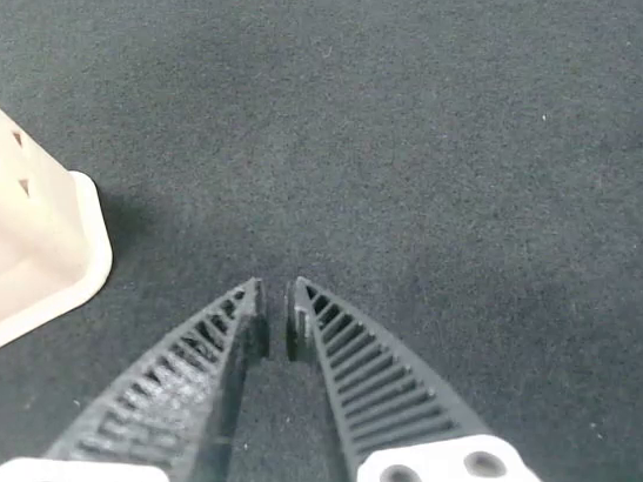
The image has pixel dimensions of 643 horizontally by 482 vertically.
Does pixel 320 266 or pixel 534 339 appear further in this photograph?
pixel 320 266

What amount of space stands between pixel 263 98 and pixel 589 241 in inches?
5.53

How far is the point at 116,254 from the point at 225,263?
1.90 inches

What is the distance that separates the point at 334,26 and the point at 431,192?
0.327 ft

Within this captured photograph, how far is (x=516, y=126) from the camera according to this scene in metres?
0.196

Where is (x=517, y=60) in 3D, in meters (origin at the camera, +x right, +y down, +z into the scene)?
(0.076, -0.070, 0.209)

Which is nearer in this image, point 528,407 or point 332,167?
point 528,407

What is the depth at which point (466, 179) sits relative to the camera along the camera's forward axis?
19.1 cm

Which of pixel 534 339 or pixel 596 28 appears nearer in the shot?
pixel 534 339

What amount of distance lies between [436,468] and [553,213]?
124 mm

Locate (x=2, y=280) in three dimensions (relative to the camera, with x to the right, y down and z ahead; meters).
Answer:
(-0.111, 0.014, 0.185)

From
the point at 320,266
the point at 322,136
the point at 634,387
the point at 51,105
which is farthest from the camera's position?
the point at 51,105

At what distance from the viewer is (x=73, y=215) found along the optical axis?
218 mm

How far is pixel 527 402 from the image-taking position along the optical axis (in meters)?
0.156

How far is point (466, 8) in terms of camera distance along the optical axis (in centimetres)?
22.7

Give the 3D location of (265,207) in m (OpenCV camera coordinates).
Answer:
(-0.022, -0.013, 0.207)

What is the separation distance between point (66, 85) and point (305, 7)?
128 mm

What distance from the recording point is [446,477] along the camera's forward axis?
0.076 m

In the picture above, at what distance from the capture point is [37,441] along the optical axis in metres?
0.187

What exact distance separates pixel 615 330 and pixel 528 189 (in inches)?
2.07

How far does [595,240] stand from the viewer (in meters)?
0.171

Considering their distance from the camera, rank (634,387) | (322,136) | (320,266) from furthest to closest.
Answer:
(322,136) > (320,266) > (634,387)

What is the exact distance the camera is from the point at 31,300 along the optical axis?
7.85 inches
